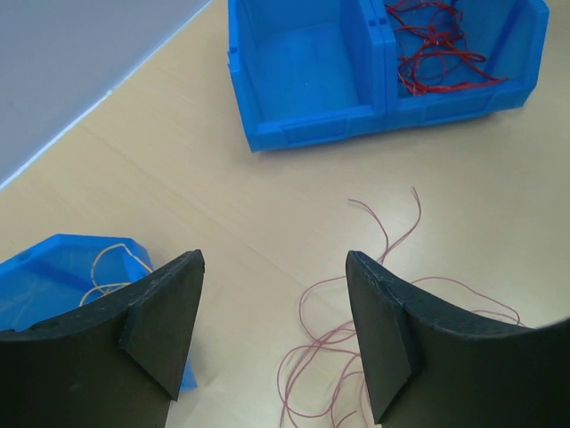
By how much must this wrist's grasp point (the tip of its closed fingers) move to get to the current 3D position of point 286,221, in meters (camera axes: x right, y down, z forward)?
(0.004, -0.013, 0.235)

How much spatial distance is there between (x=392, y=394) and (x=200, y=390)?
0.284 metres

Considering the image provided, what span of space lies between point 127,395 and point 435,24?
1.818 ft

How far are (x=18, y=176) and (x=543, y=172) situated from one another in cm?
64.8

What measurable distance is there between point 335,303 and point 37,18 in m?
0.472

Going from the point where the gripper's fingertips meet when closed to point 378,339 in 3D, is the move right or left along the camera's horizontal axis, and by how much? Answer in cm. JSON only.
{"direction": "right", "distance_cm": 3.2}

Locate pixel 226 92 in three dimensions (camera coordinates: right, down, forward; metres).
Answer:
(-0.084, -0.175, 0.481)

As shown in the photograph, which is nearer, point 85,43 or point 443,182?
point 443,182

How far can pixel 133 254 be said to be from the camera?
32.9cm

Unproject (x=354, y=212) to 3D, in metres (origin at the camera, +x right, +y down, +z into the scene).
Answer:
(0.073, -0.007, 0.378)

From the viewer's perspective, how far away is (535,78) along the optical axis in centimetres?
34.5

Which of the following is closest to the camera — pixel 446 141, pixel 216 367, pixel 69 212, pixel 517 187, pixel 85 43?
pixel 216 367

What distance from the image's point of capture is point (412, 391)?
7.4 centimetres

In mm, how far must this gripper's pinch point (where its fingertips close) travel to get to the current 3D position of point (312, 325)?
206

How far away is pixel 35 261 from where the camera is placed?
284 millimetres

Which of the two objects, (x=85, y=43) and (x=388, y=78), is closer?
(x=388, y=78)

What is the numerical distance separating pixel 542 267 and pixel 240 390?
0.307 m

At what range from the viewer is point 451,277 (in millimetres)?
335

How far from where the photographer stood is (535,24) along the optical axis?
12.77 inches

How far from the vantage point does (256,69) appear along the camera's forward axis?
45.2cm

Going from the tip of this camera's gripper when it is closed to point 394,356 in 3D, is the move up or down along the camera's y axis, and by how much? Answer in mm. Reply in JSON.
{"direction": "down", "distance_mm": 17}

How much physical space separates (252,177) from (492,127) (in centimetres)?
28.5

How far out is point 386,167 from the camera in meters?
0.395

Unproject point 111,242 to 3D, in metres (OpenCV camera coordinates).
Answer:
(-0.162, 0.021, 0.319)

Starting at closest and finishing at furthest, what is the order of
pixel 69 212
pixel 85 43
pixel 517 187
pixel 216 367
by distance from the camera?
1. pixel 216 367
2. pixel 517 187
3. pixel 69 212
4. pixel 85 43

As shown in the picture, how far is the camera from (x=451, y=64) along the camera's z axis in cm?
44.0

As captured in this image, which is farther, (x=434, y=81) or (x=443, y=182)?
(x=434, y=81)
